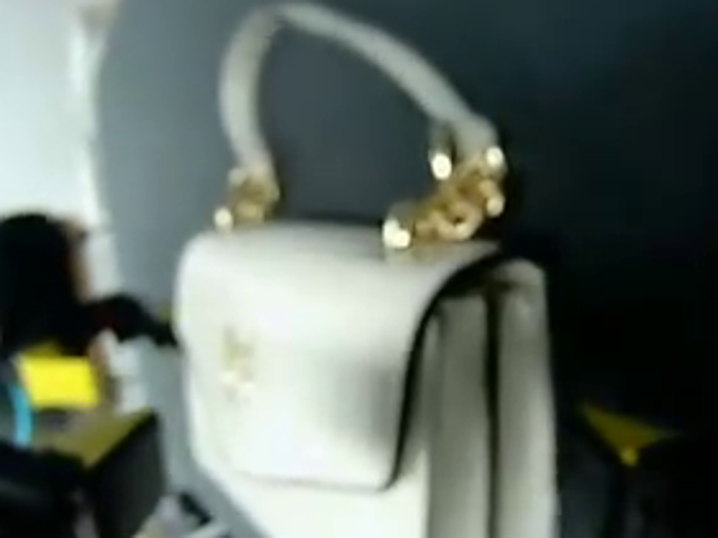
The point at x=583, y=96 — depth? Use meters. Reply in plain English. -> The distance from the camera to the point at x=583, y=96 is 0.122 meters.
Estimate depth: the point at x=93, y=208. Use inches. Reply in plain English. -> The distance between the lens and the point at x=93, y=208 is 97.5 inches.
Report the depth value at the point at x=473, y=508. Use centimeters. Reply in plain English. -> The point at x=473, y=508 has a depth from the camera of 15.2 centimeters.
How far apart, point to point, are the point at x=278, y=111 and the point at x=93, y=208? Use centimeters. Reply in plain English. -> Going straight from the point at x=278, y=111 to the point at x=93, y=208 covers 256.5 centimeters.
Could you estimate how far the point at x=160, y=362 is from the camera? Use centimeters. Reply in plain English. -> Looking through the camera, the point at x=160, y=362 is about 69.6 centimeters away.
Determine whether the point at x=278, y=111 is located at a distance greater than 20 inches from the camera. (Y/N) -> N
